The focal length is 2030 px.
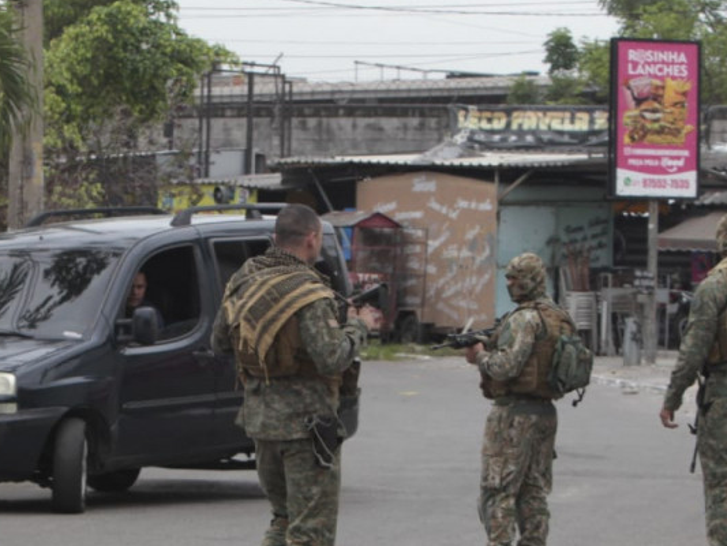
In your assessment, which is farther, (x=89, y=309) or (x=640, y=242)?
(x=640, y=242)

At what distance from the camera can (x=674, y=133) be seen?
4036 cm

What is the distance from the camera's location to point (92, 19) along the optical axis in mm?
51071

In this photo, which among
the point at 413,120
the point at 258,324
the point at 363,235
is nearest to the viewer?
the point at 258,324

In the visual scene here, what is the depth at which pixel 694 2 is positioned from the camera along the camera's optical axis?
216 feet

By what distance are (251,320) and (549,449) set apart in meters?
3.03

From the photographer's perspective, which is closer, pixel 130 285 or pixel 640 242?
pixel 130 285

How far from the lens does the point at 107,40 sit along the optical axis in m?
50.9

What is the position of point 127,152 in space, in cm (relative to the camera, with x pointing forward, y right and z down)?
(4897, -572, -293)

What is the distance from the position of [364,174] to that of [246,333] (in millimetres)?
40228

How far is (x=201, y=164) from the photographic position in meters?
59.4

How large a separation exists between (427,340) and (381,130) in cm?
1745

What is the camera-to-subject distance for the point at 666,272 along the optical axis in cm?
4837

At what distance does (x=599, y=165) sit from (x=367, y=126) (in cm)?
1785

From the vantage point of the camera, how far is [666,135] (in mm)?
40347

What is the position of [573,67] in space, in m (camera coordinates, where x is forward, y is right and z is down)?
(71.83, 7.31, -7.16)

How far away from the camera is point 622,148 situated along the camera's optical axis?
40.1 meters

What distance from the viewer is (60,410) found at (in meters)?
13.9

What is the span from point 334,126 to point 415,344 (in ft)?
62.8

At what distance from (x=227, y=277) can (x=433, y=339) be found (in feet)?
102

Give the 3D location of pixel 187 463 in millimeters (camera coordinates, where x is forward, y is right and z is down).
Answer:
(15200, -1325, 1435)

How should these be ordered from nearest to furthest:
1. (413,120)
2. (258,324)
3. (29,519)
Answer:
1. (258,324)
2. (29,519)
3. (413,120)

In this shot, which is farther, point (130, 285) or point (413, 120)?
point (413, 120)
